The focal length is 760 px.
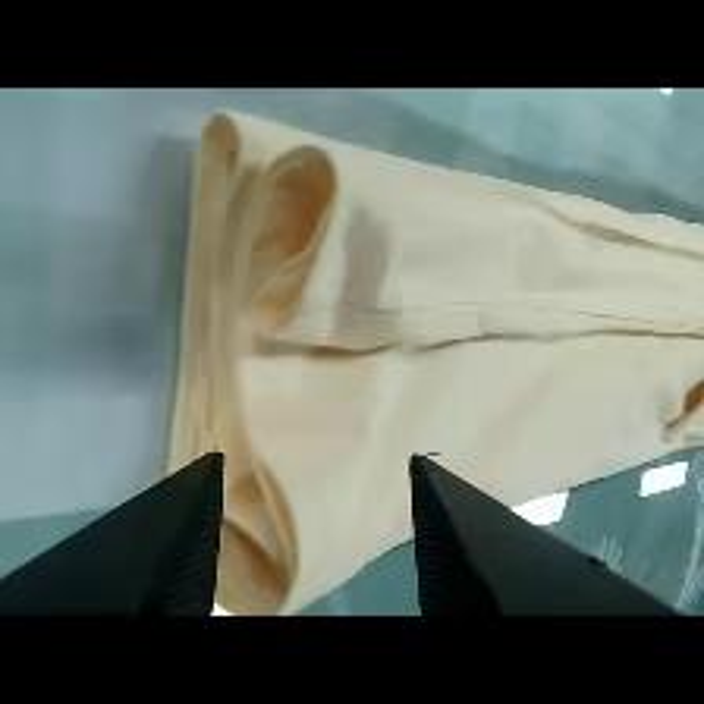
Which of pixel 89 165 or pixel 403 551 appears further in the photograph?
pixel 403 551

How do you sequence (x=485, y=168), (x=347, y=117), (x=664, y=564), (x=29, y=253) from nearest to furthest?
(x=29, y=253) → (x=347, y=117) → (x=485, y=168) → (x=664, y=564)

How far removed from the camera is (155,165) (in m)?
0.20

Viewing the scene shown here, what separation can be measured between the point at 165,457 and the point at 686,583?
662mm

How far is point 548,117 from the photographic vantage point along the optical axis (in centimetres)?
33.1

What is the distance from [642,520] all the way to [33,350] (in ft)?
1.68

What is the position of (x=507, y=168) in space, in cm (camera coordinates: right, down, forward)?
(7.5, -8.2, 31.6)

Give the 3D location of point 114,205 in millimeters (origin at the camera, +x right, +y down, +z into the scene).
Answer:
(-53, -40, 189)

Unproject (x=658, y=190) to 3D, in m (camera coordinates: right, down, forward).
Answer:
(0.193, -0.102, 0.440)

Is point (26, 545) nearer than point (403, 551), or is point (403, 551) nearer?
point (26, 545)

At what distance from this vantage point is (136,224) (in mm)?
195

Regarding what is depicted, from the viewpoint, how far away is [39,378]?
0.611ft

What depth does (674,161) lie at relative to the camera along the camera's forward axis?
0.45 metres

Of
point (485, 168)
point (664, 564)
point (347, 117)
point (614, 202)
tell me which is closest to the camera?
point (347, 117)

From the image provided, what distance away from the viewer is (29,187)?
173 millimetres

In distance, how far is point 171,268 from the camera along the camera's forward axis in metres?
0.21

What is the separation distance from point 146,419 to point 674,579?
62.4cm

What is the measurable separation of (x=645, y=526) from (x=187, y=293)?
490 mm

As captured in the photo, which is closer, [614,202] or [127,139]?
[127,139]

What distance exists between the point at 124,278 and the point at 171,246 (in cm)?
1.6

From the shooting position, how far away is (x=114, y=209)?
0.19m

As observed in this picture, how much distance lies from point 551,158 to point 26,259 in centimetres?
24.7

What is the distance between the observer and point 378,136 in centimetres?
25.4
